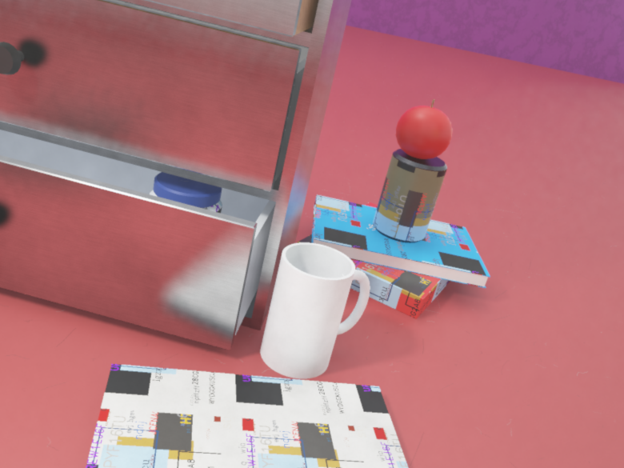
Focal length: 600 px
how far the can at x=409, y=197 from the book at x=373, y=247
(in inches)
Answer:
3.2 in
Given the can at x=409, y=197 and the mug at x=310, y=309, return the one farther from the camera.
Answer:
The can
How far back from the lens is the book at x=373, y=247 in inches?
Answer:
30.1 in
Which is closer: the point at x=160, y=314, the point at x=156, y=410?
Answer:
The point at x=156, y=410
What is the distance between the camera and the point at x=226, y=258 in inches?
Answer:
20.7 in
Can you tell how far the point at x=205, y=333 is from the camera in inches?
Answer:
22.1 in
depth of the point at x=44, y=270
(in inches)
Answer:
22.0 in
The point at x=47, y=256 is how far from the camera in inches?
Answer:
21.7 in
